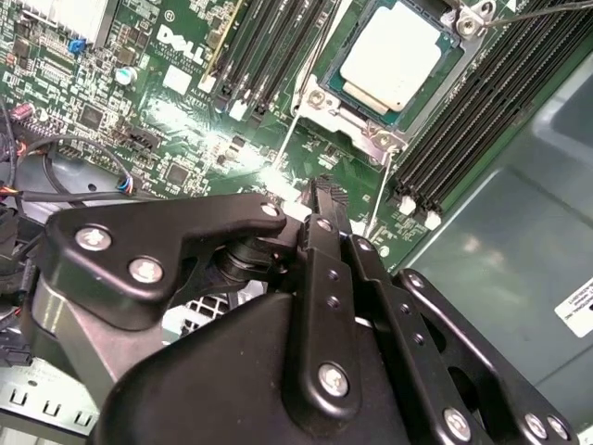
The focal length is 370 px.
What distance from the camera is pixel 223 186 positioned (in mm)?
236

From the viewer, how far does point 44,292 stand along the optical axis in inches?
2.74

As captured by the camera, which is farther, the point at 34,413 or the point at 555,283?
the point at 34,413

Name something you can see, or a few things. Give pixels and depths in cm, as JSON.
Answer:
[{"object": "cpu cover", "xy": [390, 57], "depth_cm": 19.1}]

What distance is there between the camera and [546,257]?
0.542 ft

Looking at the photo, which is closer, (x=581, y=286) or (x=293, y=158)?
(x=581, y=286)

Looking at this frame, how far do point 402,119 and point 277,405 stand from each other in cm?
18.7

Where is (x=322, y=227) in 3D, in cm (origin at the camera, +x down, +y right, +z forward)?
(0.3, 1.0, 12.7)

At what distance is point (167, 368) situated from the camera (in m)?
0.059

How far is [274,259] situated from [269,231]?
1.0 cm

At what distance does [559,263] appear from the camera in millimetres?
158

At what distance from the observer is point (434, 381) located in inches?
2.98

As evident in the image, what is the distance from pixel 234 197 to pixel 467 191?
0.573 feet

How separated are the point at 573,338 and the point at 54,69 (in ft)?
0.919

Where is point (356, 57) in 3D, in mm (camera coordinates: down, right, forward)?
(-84, 32, 191)

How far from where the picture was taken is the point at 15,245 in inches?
7.26

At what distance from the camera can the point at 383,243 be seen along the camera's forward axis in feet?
0.836

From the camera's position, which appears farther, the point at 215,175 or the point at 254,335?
the point at 215,175
